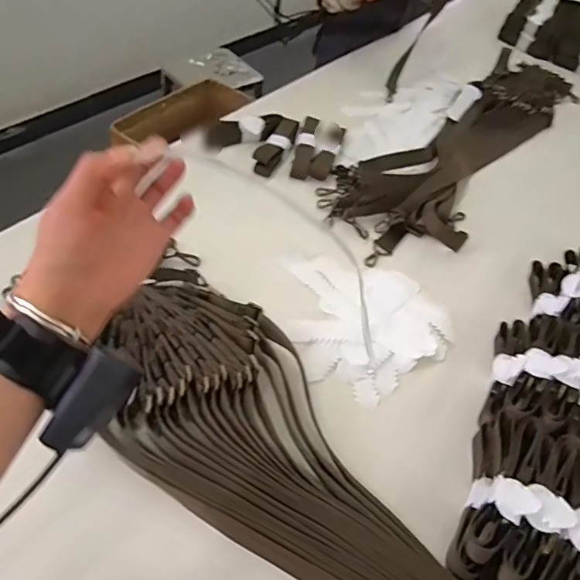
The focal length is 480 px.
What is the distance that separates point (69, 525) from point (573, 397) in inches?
24.72

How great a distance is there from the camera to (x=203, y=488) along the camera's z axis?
562 mm

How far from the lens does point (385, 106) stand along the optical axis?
124.0 cm

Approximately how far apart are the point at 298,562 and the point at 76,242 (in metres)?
0.431

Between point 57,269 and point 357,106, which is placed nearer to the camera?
point 57,269

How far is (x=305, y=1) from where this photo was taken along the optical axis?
1526 millimetres

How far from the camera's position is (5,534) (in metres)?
0.482

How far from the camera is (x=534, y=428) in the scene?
0.604m

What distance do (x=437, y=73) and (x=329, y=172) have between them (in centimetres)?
63.3

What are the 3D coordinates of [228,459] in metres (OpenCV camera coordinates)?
(-0.074, 0.205, 0.580)

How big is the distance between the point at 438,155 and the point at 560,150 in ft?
1.294

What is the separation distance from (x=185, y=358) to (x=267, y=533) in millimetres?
242

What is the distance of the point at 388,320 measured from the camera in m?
0.763

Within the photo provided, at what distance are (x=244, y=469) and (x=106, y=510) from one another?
0.159m

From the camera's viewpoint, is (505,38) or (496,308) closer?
(496,308)

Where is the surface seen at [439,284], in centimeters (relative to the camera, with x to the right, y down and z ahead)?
(26.4, -0.9, 84.6)

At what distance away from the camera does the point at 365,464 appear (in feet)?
2.007

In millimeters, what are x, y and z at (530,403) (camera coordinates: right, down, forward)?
(316, 149, 630)

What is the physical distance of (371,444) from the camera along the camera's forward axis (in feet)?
2.080

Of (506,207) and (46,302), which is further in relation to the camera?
(506,207)

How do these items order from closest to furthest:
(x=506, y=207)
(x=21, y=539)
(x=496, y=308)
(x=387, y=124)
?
(x=21, y=539) < (x=496, y=308) < (x=506, y=207) < (x=387, y=124)

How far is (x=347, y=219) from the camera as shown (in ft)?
3.014

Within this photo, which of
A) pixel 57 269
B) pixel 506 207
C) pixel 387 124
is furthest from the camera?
pixel 387 124
